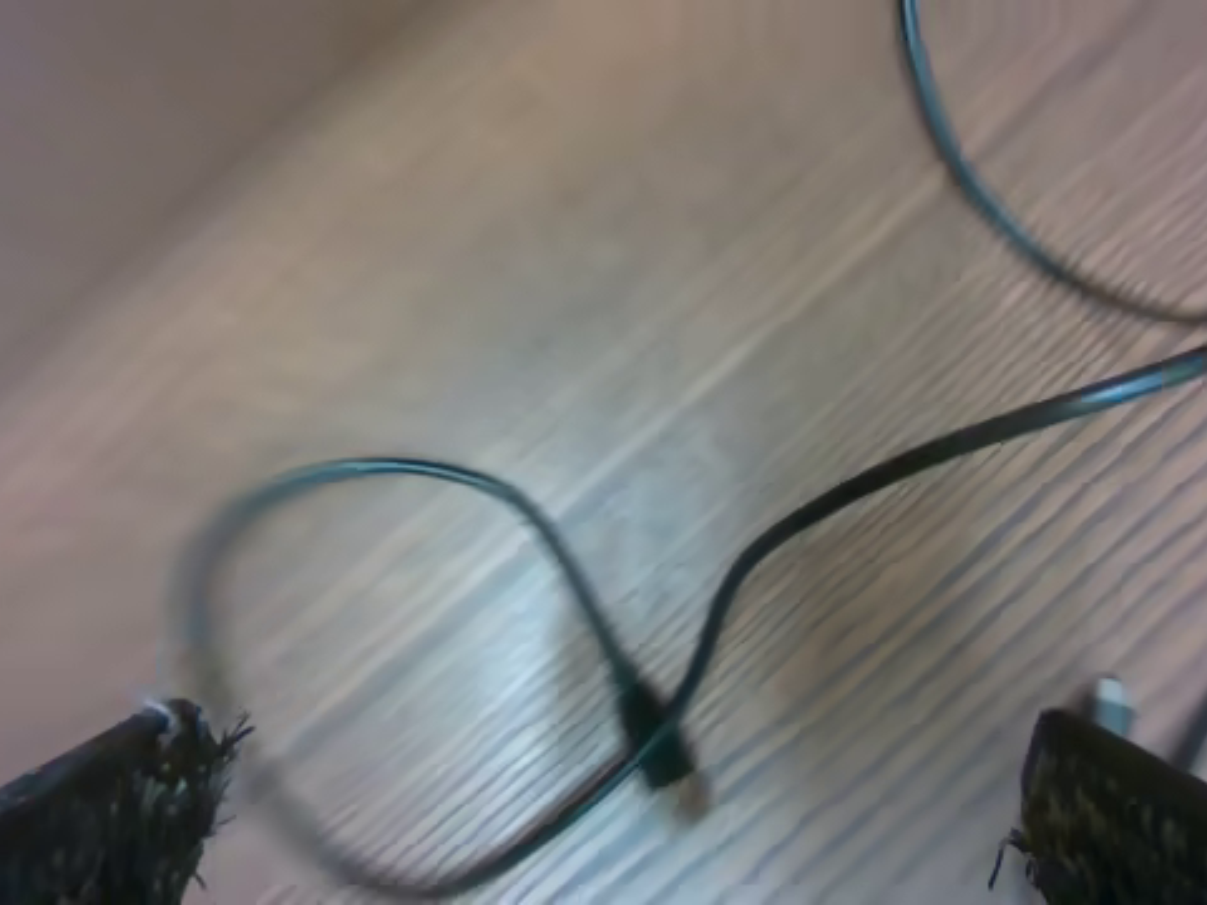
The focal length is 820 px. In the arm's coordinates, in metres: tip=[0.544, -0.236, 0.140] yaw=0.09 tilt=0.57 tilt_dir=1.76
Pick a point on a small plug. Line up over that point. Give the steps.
Small plug: at (657, 740)
Going straight down, the gripper lands at: (666, 639)
Gap right in the picture ≈ -0.003 m
Gap up in the picture ≈ -0.028 m
Picture right, in the arm's axes = (cos(yaw), sin(yaw)) = (cos(0.09), sin(0.09)) = (0.996, 0.090)
Picture up, in the arm's axes = (-sin(yaw), cos(yaw)) = (-0.090, 0.996)
Move = gap right · picture right + gap up · picture up = -0.003 · (0.996, 0.090) + (-0.028) · (-0.090, 0.996) = (0.000, -0.028) m
New position = tip + move = (0.544, -0.236) + (0.000, -0.028) = (0.544, -0.264) m
Distance to move = √(0.000² + (-0.028)²) = 0.028 m
Lined up before the move (within 0.02 m)? 0.028 ≥ 0.02, so no
